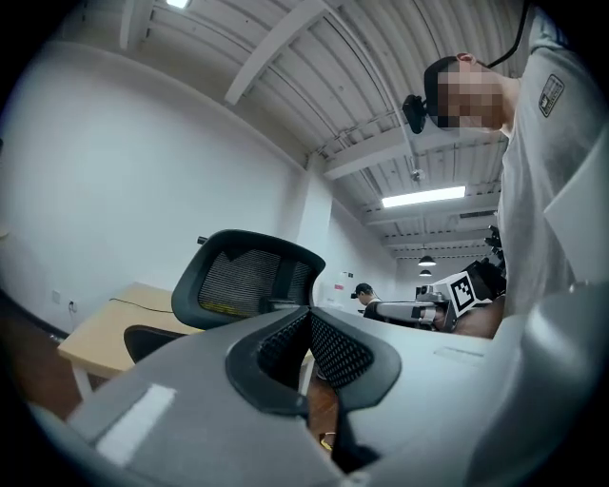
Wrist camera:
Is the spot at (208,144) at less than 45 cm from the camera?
No

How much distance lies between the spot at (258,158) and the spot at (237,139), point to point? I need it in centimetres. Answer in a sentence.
distance from the spot at (258,158) to the spot at (237,139) is roughly 31.5 cm

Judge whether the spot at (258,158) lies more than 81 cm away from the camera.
Yes

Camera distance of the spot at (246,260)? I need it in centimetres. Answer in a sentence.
The distance from the camera to the spot at (246,260) is 23.3 cm.

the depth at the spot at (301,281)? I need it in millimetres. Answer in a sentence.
From where the picture was taken, the spot at (301,281) is about 322 mm away.

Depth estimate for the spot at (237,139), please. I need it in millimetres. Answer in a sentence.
The spot at (237,139) has a depth from the camera of 1276 mm.

